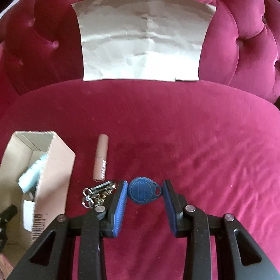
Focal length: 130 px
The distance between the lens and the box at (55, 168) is 0.145 m.
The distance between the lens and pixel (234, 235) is 0.043 m.
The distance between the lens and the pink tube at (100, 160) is 0.184 m.
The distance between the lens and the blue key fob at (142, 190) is 0.118 m.
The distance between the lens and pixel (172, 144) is 0.206 m.
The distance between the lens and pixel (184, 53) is 0.267 m.
